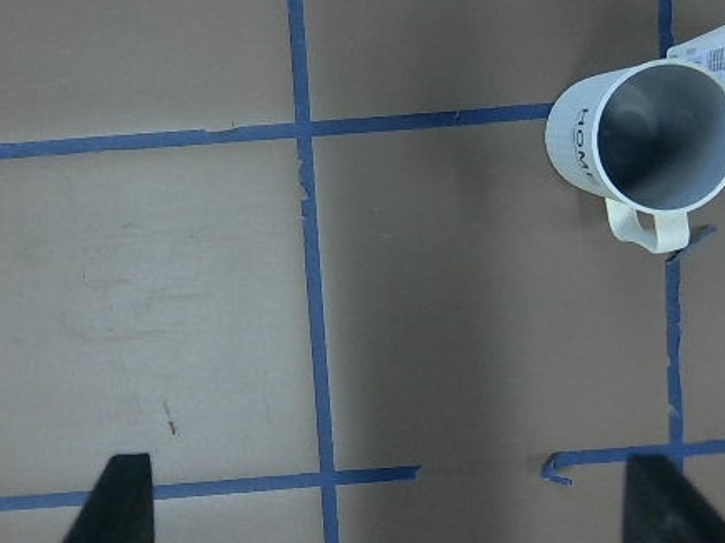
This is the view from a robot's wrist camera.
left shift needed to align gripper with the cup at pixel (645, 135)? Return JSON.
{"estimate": false}
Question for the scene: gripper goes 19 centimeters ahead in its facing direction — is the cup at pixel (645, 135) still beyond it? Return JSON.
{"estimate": true}
